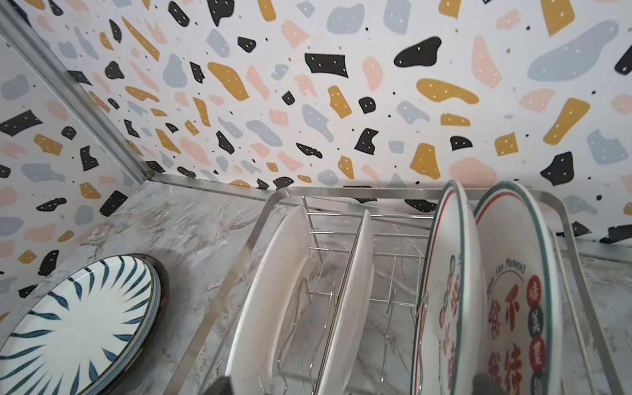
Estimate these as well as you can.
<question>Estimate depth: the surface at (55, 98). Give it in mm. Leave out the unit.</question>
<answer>626</answer>
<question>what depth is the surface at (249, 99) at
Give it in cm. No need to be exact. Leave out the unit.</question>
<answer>46</answer>
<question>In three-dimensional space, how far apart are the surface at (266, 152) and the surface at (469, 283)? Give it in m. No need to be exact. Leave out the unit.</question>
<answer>0.44</answer>
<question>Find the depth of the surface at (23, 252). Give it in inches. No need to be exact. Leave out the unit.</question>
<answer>24</answer>
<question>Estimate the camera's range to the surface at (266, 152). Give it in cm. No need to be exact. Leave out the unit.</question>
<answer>53</answer>
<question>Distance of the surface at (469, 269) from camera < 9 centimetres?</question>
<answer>No.</answer>
